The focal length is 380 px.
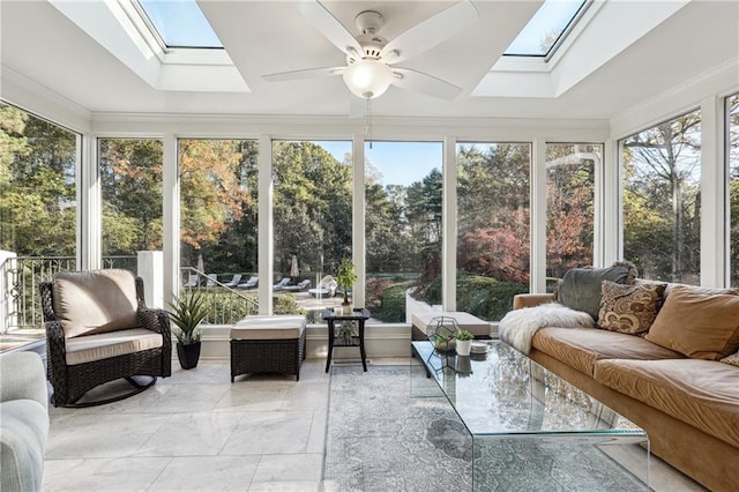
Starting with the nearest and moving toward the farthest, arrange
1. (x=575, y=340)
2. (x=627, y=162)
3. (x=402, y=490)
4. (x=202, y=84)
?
(x=402, y=490) → (x=575, y=340) → (x=202, y=84) → (x=627, y=162)

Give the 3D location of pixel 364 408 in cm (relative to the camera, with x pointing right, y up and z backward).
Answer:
(-4, -121, -282)

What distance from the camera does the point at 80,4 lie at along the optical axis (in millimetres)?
2377

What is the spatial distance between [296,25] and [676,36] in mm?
2511

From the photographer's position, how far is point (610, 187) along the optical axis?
14.1 ft

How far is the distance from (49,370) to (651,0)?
488 centimetres

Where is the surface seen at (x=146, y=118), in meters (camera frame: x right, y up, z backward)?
(-2.41, 1.38, -4.09)

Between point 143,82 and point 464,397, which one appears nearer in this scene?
point 464,397

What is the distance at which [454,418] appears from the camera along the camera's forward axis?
2598mm

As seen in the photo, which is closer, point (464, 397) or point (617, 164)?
point (464, 397)

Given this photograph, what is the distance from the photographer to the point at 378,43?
2307 mm

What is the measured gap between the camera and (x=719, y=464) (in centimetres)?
173

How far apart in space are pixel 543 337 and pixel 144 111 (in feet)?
14.7

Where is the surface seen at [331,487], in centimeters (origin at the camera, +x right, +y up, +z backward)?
(-19, -121, -189)

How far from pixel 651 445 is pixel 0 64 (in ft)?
16.8

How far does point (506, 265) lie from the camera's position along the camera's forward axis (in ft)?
14.5

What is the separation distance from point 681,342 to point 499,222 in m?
2.19

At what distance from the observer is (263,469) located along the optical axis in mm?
2047

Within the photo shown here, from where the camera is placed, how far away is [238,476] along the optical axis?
1.99 metres

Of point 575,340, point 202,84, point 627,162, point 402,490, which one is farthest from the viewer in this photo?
point 627,162

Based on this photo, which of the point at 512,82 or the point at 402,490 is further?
the point at 512,82

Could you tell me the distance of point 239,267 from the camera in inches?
168

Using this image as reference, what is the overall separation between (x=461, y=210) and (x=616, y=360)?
7.69 ft
